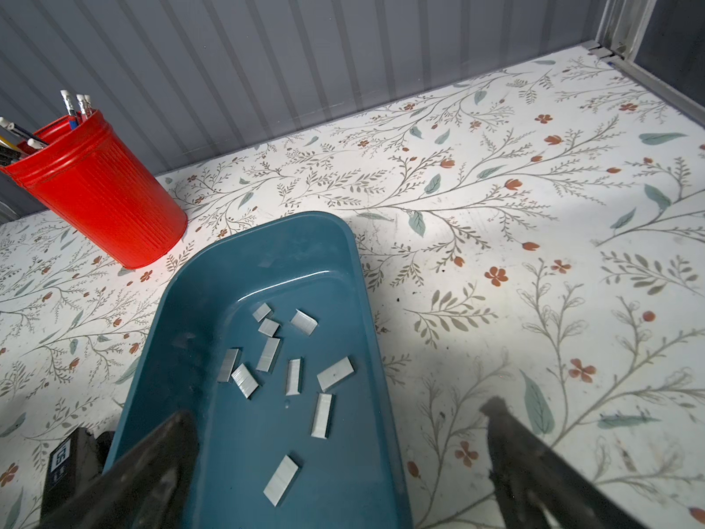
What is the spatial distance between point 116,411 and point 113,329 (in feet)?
0.336

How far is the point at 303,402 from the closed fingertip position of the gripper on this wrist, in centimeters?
13.9

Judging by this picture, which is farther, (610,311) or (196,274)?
(196,274)

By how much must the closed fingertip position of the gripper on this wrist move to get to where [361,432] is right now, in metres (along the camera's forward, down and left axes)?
(0.104, 0.056, -0.010)

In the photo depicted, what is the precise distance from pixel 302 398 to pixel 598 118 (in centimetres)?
39.1

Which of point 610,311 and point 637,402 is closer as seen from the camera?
point 637,402

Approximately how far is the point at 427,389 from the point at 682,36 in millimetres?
495

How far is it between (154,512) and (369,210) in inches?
11.36

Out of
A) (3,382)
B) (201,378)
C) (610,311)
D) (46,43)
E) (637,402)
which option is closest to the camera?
(637,402)

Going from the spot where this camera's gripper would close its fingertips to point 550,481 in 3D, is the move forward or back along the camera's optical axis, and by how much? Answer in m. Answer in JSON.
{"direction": "back", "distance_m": 0.026}

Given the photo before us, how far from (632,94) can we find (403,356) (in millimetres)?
367

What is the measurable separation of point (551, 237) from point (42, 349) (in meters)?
0.553

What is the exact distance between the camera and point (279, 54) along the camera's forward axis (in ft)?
1.444

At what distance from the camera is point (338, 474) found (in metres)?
0.190

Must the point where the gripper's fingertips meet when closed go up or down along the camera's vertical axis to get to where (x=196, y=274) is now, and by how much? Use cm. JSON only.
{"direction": "up", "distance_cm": 4.0}

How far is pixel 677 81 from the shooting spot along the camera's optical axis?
0.371 m

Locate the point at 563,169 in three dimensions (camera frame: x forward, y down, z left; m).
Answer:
(0.290, -0.086, -0.202)

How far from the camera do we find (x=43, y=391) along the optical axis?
302mm

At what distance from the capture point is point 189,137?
1.757 feet

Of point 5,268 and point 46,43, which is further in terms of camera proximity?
point 5,268

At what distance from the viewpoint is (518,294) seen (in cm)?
23.1

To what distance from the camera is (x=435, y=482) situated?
0.581 ft

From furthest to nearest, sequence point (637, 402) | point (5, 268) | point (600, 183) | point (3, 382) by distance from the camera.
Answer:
point (5, 268) → point (3, 382) → point (600, 183) → point (637, 402)

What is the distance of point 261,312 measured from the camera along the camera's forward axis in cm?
27.7

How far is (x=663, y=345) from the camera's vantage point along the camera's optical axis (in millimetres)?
189

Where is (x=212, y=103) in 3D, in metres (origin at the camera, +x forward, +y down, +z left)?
(0.491, -0.257, 0.239)

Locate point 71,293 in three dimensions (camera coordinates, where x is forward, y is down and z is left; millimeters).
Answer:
(393, 37, 386)
